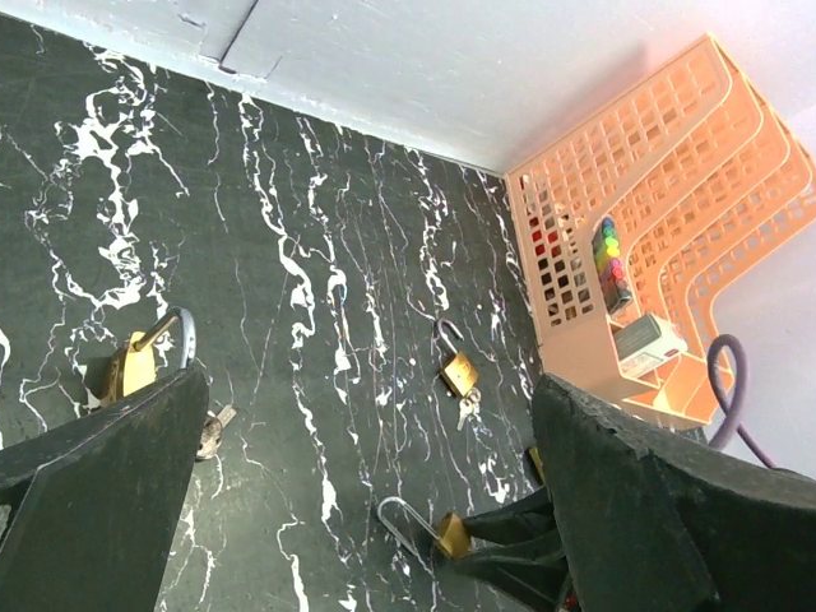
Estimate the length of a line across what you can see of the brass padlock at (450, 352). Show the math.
Actual size ~ 7.9 cm
Opposite edges: (437, 320), (467, 395)
Size in the image = sqrt((467 - 437)**2 + (395 - 320)**2) = 81 px
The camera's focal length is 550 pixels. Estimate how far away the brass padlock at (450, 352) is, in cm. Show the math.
Depth = focal length * actual size / size in the image = 550 * 7.9 / 81 = 53.6 cm
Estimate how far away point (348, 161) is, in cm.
55.5
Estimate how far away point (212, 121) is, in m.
0.460
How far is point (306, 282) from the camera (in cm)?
45.7
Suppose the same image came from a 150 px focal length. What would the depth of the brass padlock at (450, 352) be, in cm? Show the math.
Depth = focal length * actual size / size in the image = 150 * 7.9 / 81 = 14.6 cm
